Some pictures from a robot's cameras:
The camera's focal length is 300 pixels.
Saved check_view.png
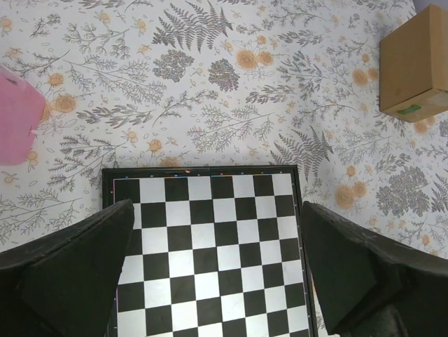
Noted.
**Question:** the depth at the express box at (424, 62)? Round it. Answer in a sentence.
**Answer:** It's 56 centimeters away.

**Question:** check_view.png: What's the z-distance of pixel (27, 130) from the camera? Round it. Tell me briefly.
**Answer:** Somewhere near 39 centimeters.

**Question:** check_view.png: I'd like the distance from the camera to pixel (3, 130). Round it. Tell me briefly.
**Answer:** 36 centimeters, roughly.

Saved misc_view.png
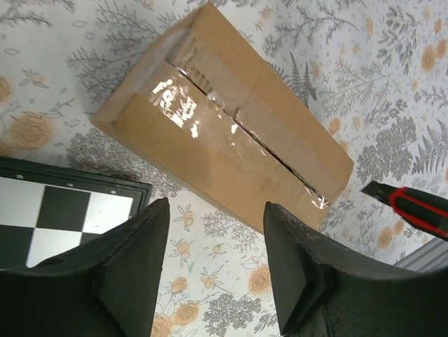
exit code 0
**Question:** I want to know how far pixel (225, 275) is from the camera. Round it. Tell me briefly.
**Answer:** Roughly 36 centimeters from the viewpoint.

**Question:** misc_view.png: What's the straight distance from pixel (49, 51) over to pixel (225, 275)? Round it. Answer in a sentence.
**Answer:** My estimate is 29 centimeters.

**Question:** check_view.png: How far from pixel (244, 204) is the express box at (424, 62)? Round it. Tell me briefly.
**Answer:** 43 centimeters or so.

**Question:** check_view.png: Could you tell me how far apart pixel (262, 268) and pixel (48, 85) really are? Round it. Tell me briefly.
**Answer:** Roughly 42 centimeters in a straight line.

